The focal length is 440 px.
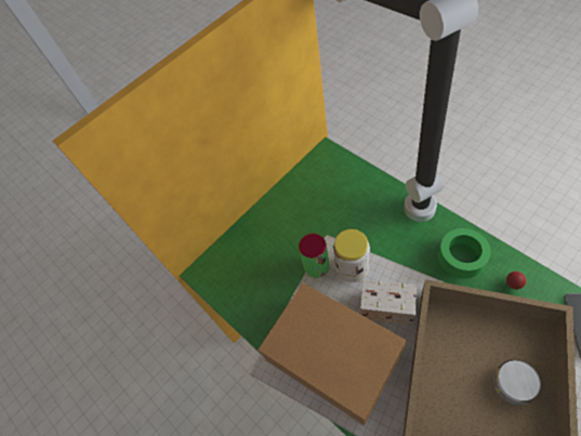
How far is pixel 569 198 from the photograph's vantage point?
182.8 cm

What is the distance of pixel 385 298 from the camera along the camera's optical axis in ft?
3.274

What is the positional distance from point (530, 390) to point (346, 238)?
48.0 centimetres

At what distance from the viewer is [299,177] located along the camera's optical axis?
1296 mm

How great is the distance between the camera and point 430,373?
96.8 centimetres

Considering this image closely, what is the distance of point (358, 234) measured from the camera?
102.0 cm

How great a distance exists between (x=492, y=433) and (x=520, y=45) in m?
2.116

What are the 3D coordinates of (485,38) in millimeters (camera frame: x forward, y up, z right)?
(2387, 972, 1055)

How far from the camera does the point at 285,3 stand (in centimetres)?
93.0

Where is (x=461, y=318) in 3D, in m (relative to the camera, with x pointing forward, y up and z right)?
(1.019, -0.231, 0.393)

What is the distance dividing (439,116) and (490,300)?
1.388 ft

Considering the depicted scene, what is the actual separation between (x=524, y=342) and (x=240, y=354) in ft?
3.381

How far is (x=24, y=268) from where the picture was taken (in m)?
2.032

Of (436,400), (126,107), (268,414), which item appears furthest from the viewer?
(268,414)

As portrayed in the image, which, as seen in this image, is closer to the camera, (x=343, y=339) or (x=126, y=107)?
(x=126, y=107)

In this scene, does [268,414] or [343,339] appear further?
[268,414]

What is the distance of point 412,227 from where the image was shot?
1160 mm
